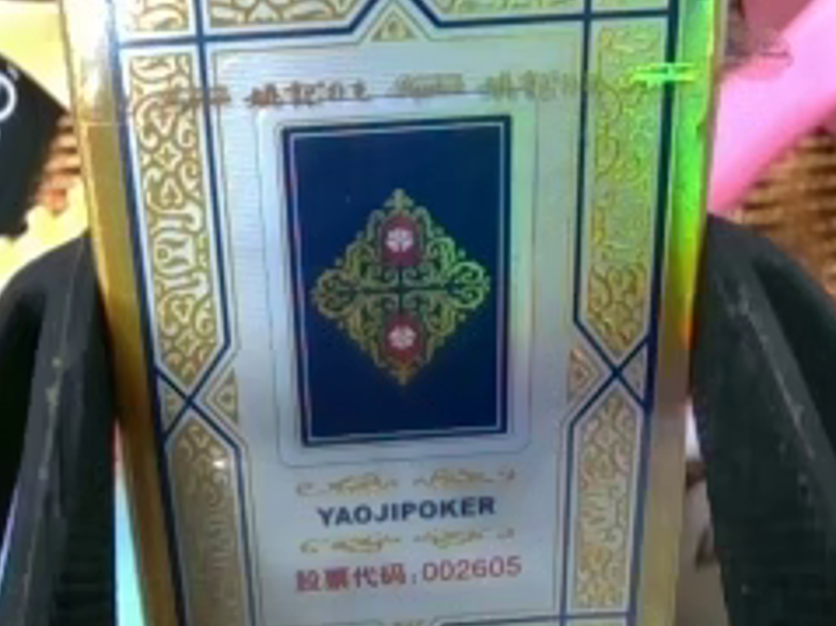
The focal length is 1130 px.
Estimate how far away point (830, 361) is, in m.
0.097
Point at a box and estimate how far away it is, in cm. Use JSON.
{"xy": [397, 40], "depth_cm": 9.8}
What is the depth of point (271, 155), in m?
0.102
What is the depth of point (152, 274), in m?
0.107
